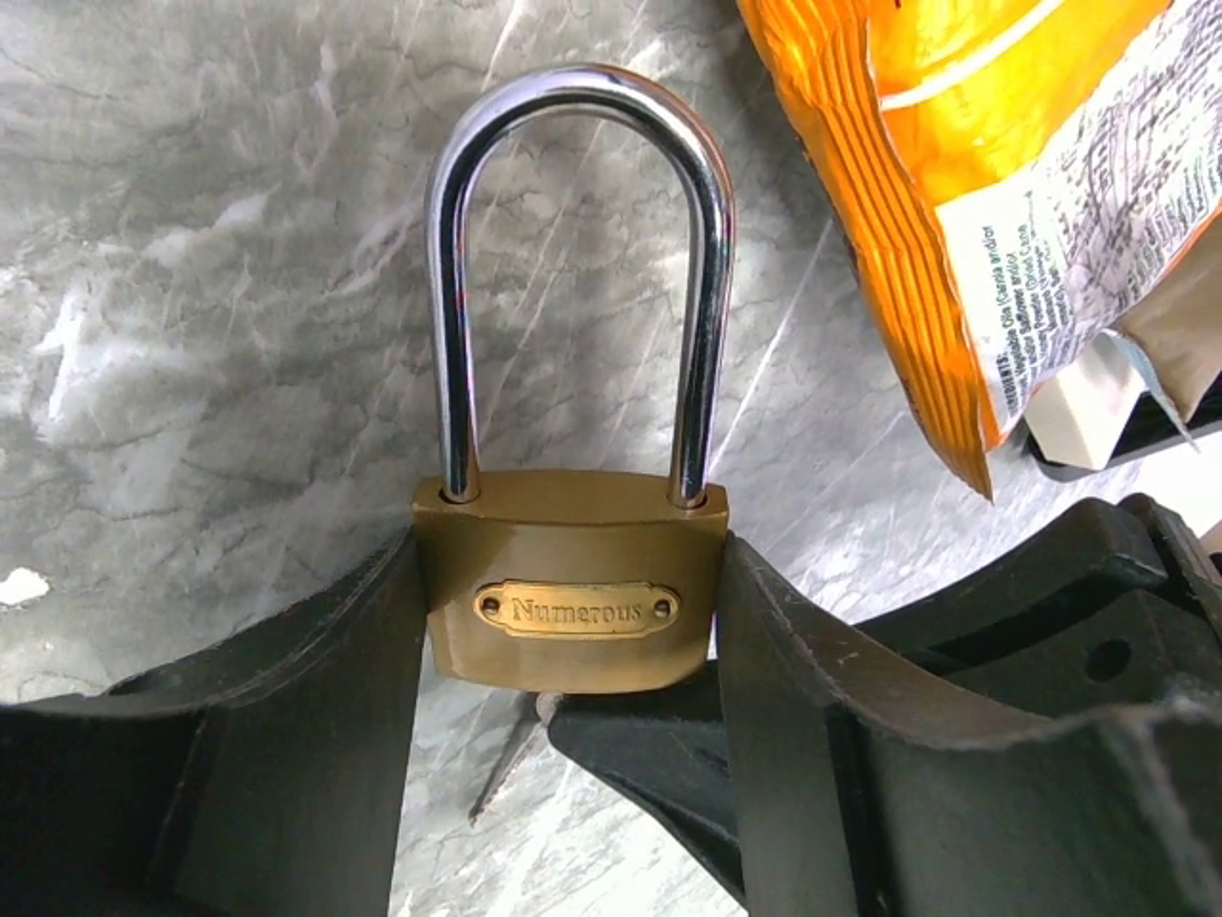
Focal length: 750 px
the brass padlock length estimate: 108 mm
the brass padlock physical width: 46 mm
the brass padlock observed depth: 135 mm
true distance the brass padlock at x=569, y=581 to the orange snack bag at x=1016, y=153: 105 mm
